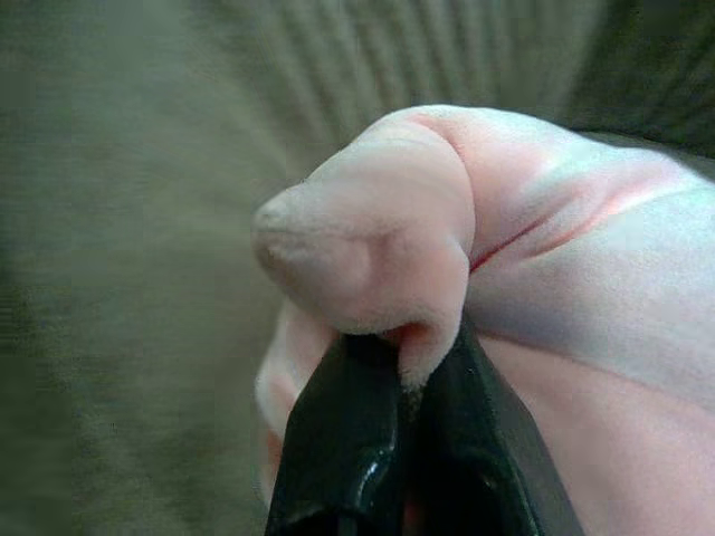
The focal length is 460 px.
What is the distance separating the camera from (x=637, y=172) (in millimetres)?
103

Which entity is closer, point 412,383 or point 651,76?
point 412,383

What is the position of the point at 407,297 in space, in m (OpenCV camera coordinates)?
(0.006, 0.004, 0.062)

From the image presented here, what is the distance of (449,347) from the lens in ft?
0.21

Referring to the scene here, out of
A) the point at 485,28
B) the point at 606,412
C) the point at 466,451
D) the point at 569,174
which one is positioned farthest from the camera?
the point at 485,28

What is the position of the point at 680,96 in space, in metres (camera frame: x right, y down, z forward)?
(0.351, -0.188, 0.495)

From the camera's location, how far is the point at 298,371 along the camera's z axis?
9.0 centimetres

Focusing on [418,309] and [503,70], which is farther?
[503,70]

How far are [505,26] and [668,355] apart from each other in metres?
0.41

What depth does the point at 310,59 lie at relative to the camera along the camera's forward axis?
0.33 meters

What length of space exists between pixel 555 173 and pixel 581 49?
0.46 metres

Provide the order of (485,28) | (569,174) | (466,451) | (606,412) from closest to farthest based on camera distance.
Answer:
1. (466,451)
2. (606,412)
3. (569,174)
4. (485,28)

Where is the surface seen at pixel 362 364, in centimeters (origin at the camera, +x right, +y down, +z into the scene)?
(0.0, 1.3, 6.2)

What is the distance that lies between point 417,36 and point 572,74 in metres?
0.21

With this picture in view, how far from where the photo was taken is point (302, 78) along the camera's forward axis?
0.33 metres

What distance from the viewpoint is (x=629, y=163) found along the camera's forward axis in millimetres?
104

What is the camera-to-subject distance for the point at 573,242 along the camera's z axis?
92 mm

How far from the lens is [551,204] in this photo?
9.7cm

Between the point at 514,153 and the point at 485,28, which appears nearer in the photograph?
the point at 514,153

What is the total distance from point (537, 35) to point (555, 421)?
45.5cm

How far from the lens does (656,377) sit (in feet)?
0.26

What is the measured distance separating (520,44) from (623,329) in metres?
0.43

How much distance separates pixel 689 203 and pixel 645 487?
0.204ft
